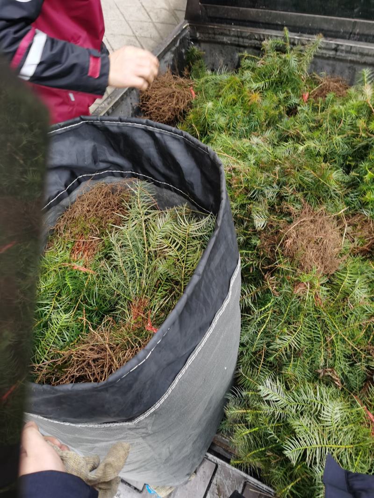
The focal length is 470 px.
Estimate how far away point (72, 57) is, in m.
1.06
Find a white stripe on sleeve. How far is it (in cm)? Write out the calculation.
Position in the image: (33, 55)
Endpoints: (24, 79), (42, 31)
Apparent size = √((42 - 24)² + (79 - 31)²) = 51 px
Real size ≈ 11.2 cm
Distance from the camera = focal length · real size / apparent size = 470 · 11.2 / 51 = 103.2 cm
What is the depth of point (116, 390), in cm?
73.5
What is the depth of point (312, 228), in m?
1.05
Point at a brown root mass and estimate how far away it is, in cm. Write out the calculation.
Position in the image: (93, 355)
Endpoints: (35, 381), (152, 332)
Apparent size = √((152 - 35)² + (381 - 332)²) = 127 px
Real size ≈ 23.6 cm
Distance from the camera = focal length · real size / apparent size = 470 · 23.6 / 127 = 87.3 cm
